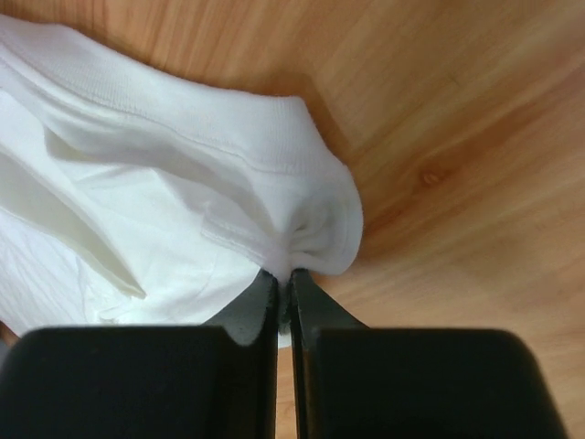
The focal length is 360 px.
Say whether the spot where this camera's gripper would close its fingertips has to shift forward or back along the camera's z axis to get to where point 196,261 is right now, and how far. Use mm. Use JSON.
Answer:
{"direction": "forward", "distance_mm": 27}

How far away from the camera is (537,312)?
109mm

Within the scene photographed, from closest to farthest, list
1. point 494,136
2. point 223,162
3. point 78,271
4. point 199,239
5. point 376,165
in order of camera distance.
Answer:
point 494,136, point 376,165, point 223,162, point 199,239, point 78,271

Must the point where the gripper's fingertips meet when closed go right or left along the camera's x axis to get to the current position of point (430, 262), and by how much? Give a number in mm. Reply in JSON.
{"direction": "right", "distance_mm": 49}

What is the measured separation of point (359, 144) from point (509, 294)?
0.067 m

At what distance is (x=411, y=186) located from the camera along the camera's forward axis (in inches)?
4.21

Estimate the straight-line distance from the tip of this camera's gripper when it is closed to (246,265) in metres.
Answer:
0.019

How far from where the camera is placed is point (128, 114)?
0.463ft

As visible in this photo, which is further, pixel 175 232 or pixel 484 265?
pixel 175 232

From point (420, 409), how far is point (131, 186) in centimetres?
15.9

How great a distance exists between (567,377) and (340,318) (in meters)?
0.092

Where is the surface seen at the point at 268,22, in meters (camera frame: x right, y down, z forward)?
(-0.006, -0.056, 0.102)

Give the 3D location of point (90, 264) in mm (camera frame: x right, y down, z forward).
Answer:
(-122, 29, 216)

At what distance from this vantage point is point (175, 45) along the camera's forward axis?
12.2 centimetres

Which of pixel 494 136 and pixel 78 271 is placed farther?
pixel 78 271

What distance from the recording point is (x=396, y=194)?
0.364 ft

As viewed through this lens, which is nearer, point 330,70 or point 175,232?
point 330,70

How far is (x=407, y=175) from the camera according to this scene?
0.106m

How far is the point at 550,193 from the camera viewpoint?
0.090 metres

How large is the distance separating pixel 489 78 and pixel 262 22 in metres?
0.063

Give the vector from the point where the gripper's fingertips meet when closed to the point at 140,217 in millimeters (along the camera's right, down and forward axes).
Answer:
(-73, -21, 27)

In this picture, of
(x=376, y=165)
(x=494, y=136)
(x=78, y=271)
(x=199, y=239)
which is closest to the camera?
(x=494, y=136)

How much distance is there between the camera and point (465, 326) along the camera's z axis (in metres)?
0.126

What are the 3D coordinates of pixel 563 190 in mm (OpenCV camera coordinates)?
(69, -7, 88)

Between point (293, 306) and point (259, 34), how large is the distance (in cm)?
7.9

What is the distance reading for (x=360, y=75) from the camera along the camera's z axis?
0.097m
